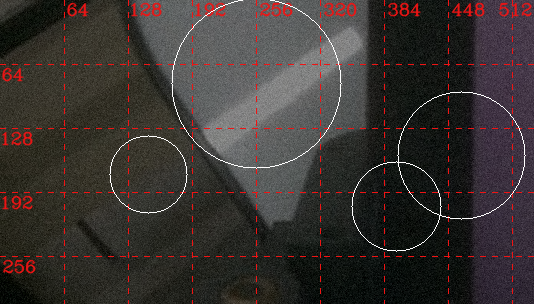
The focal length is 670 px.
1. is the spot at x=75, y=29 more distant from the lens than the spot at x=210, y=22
Yep.
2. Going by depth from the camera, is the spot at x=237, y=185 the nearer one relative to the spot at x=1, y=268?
Yep.
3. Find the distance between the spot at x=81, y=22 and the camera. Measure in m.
~1.23 m.
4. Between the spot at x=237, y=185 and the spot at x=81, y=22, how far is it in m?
~1.14 m.
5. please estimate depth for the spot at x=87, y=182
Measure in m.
~1.42 m.
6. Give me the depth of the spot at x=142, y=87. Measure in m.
~1.32 m.
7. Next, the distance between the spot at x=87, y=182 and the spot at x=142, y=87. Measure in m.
~0.24 m.
